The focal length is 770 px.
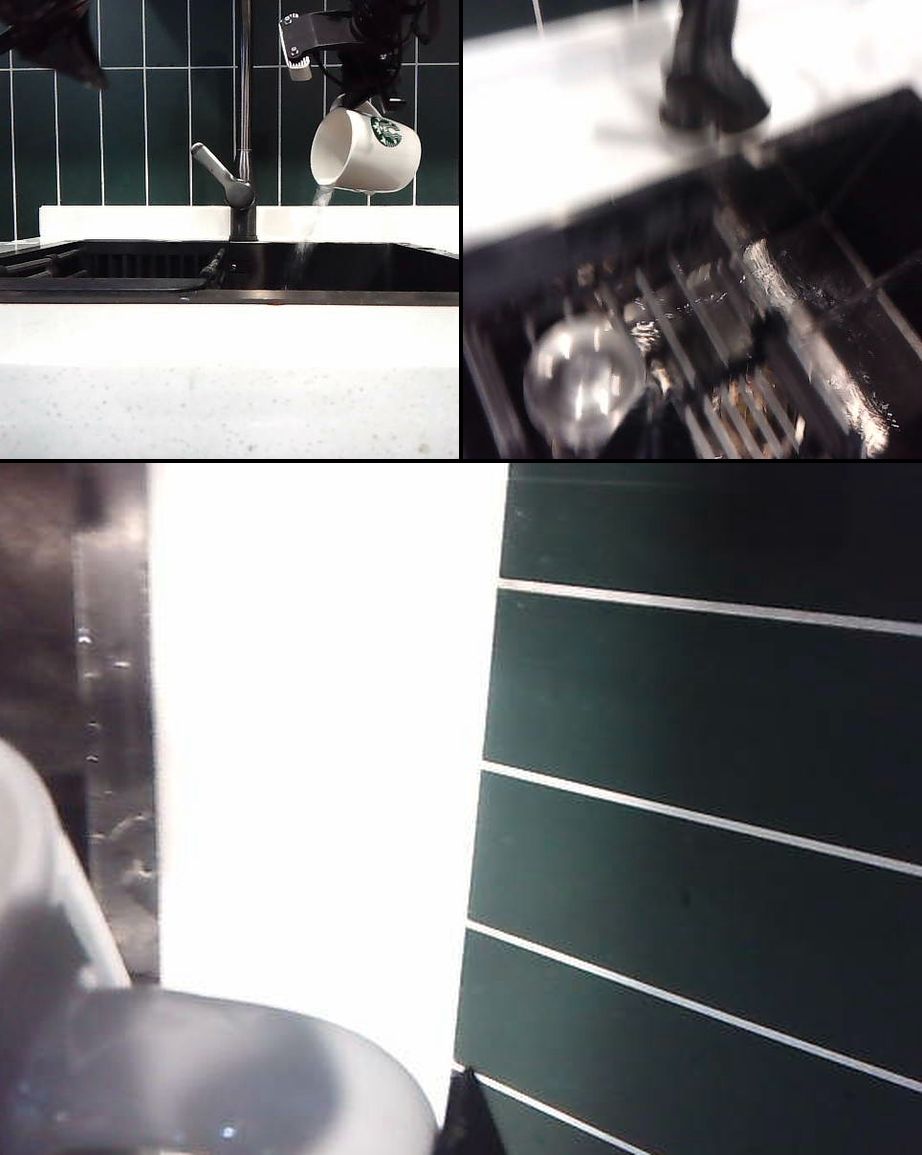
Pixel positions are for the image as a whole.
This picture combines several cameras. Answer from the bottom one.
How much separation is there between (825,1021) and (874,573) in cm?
15.9

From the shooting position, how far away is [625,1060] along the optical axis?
0.33m

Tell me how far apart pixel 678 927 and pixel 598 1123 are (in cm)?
10.4

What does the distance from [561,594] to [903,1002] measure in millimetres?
195

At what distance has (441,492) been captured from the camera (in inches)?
12.20

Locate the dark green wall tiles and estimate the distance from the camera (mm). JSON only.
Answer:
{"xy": [761, 872], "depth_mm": 280}

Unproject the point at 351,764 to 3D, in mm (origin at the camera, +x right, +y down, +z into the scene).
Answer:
(-49, -20, 349)

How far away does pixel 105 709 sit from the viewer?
239 mm

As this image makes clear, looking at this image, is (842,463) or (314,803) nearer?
(842,463)

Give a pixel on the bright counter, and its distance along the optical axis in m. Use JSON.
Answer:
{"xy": [322, 738], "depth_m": 0.332}

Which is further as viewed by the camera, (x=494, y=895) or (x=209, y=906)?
(x=494, y=895)

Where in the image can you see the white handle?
(220,1076)

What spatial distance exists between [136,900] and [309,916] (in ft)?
0.32

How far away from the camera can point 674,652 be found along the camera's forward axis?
0.925ft

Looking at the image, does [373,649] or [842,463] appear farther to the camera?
[373,649]

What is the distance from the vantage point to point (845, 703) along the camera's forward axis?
10.04 inches

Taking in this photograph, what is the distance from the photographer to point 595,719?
301mm

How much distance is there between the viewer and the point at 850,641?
25.0cm

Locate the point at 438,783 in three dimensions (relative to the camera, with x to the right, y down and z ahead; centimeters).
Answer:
(-1.0, -1.1, 33.7)

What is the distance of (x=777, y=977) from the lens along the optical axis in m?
0.29
